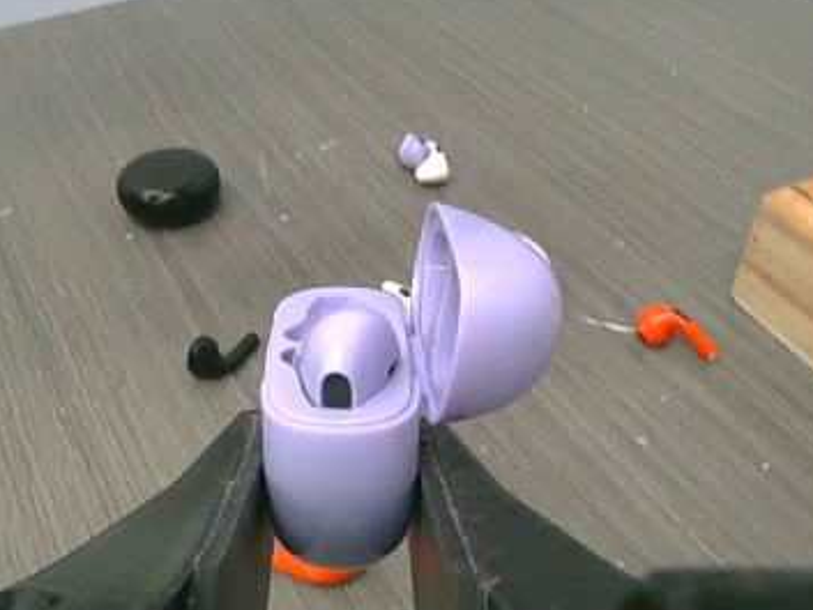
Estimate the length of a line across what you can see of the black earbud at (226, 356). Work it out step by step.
Physical size ≈ 2.6 cm
Opposite edges: (186, 360), (251, 354)
Apparent size = √((251 - 186)² + (360 - 354)²) = 65 px
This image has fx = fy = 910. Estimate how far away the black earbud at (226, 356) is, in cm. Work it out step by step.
Depth = focal length · physical size / apparent size = 910 · 2.6 / 65 = 36.4 cm
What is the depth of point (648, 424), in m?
0.329
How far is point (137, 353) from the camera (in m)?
0.364
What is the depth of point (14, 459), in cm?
32.5
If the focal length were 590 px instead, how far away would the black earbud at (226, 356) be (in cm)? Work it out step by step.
Depth = focal length · physical size / apparent size = 590 · 2.6 / 65 = 23.6 cm
